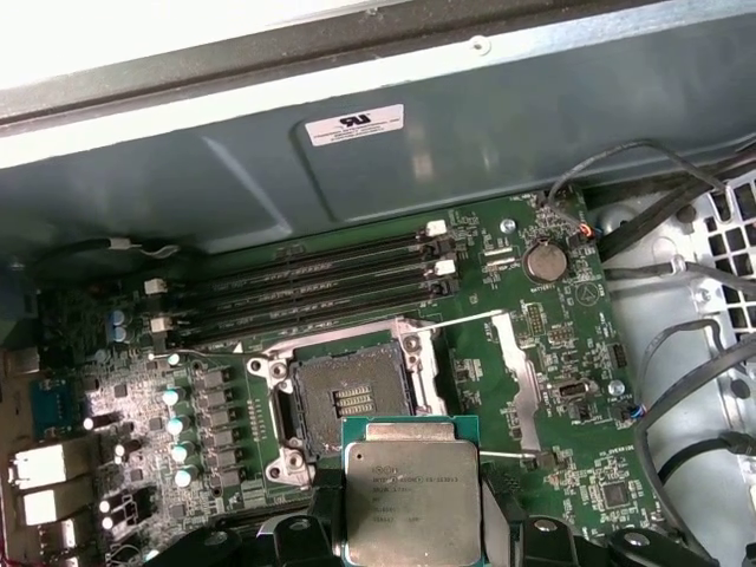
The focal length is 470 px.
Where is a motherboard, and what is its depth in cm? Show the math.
Location: (208, 375)
Endpoints: (29, 446), (625, 356)
Size in pixels = sqrt((625 - 29)**2 + (446 - 356)**2) = 603 px
True size ~ 30.1 cm
Depth = focal length * true size / size in pixels = 470 * 30.1 / 603 = 23.5 cm
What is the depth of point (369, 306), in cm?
24.7
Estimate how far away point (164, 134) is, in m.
0.107
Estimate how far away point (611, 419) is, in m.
0.238
